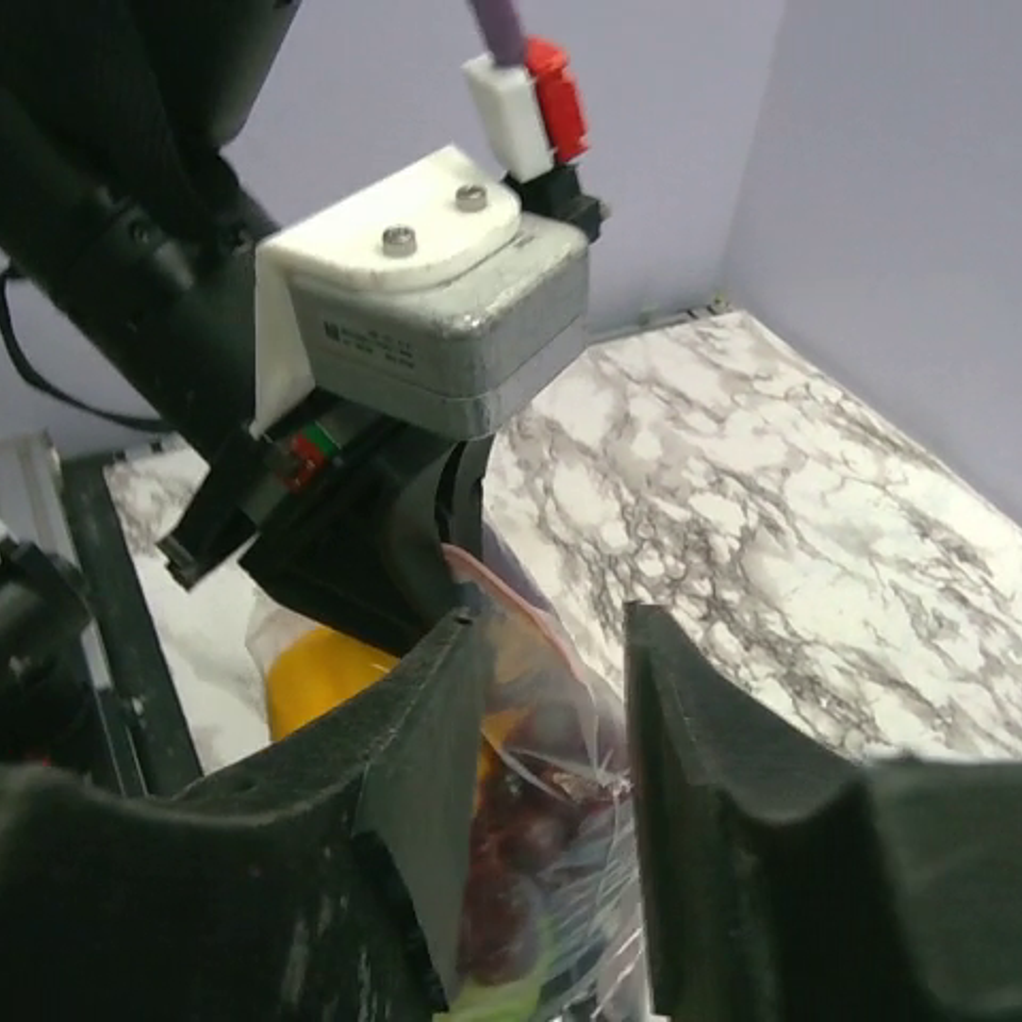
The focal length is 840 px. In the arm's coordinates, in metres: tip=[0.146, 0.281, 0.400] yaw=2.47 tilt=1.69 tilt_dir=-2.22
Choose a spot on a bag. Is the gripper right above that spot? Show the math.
Bag: pixel (552, 895)
Spot straight below the gripper: (513, 950)
Error right in the picture ~ 0.011 m
Error up in the picture ~ 0.014 m
Picture right, in the arm's axes = (cos(yaw), sin(yaw)) = (cos(2.47), sin(2.47)) = (-0.783, 0.622)
Picture up, in the arm's axes = (-sin(yaw), cos(yaw)) = (-0.622, -0.783)
Move = error right * picture right + error up * picture up = 0.011 * (-0.783, 0.622) + 0.014 * (-0.622, -0.783) = (-0.017, -0.004) m
New position = tip + move = (0.146, 0.281) + (-0.017, -0.004) = (0.129, 0.277) m
Distance to move = sqrt((-0.017)**2 + (-0.004)**2) = 0.017 m
Lined up (within 0.02 m)? 0.017 < 0.02, so yes
